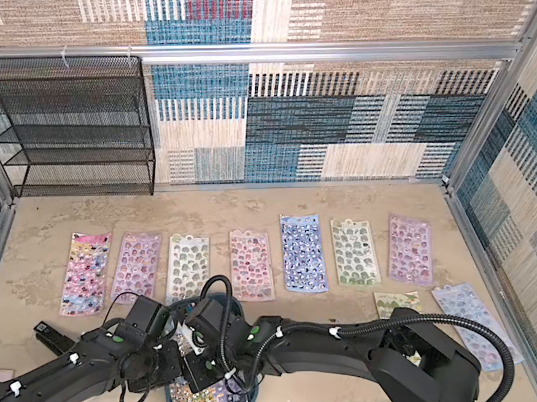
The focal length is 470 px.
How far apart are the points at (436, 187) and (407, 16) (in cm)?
48.7
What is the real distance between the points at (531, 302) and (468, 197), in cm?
33.1
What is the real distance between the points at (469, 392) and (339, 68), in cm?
73.3
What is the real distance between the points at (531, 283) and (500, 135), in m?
0.343
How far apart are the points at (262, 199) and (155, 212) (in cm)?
27.6
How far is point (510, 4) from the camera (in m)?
0.908
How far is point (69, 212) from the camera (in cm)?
118.4
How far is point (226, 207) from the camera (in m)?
1.190
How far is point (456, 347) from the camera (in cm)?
52.7
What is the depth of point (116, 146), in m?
1.168
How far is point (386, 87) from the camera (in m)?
1.065
